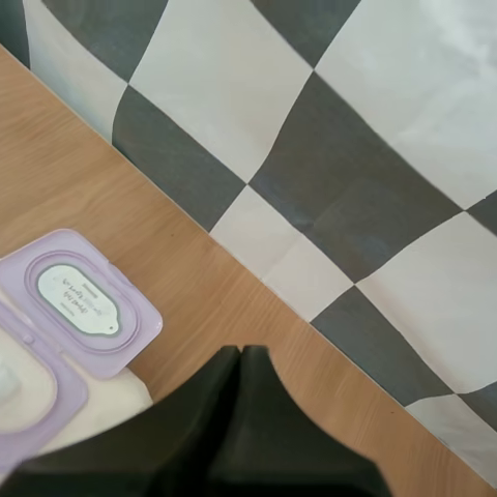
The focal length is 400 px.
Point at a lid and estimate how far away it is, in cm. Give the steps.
Pixel: (80, 300)
Edges: (26, 246), (135, 355)
Size in the image = √((135 - 26)² + (355 - 246)²) = 154 px
True size ≈ 10.8 cm
Depth = focal length · true size / size in the image = 400 · 10.8 / 154 = 28.1 cm
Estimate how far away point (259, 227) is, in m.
0.435
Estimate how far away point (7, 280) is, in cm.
26.4
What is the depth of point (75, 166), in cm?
41.1
